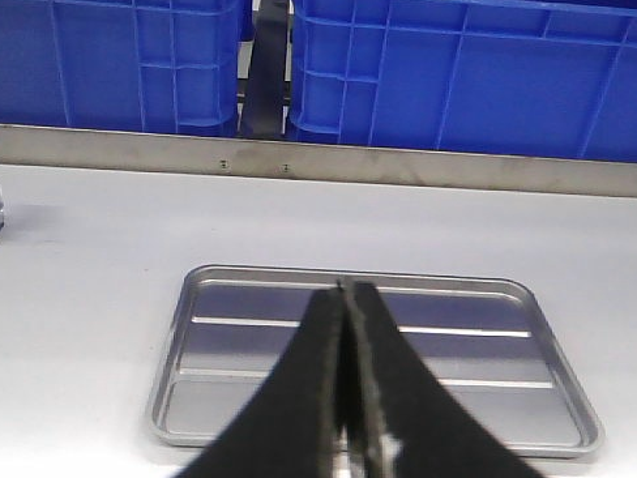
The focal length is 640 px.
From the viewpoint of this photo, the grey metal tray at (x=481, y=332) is forty-one centimetres away.
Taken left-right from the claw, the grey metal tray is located nine centimetres right.
